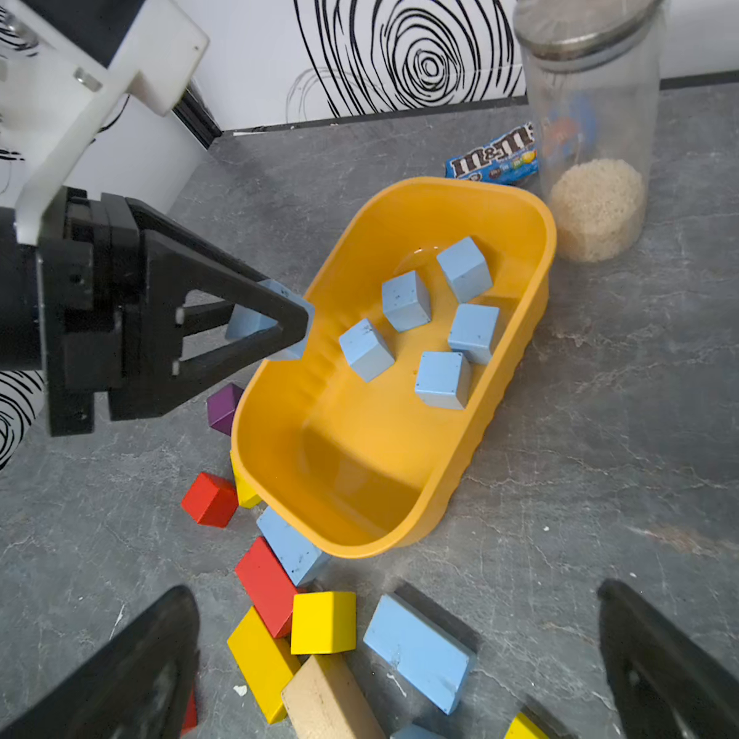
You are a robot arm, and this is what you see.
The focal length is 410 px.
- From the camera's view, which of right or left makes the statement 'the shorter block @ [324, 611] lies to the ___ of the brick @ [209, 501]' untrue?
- left
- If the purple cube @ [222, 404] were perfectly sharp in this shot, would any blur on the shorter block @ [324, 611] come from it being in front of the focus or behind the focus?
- in front of the focus
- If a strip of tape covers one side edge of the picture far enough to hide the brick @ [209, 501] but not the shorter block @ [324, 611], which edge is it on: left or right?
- left
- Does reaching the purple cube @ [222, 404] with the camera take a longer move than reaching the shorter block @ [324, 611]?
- yes
